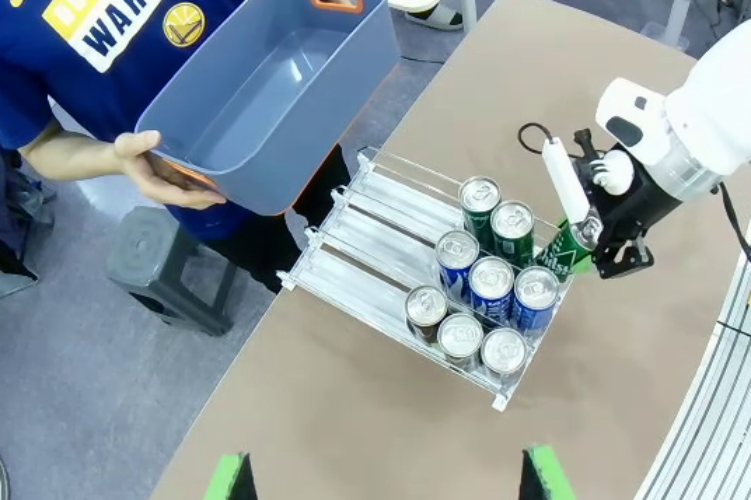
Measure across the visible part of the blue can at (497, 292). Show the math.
Real size ≈ 4.6 cm
Opposite edges: (471, 292), (512, 292)
Apparent size = 512 - 471 = 41 px
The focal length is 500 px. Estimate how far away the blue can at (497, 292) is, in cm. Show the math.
Distance = focal length · real size / apparent size = 500 · 4.6 / 41 = 56.1 cm
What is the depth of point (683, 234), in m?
0.669
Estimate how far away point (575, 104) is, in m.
0.769
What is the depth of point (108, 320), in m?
1.876
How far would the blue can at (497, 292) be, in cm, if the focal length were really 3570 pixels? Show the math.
Distance = focal length · real size / apparent size = 3570 · 4.6 / 41 = 400.5 cm
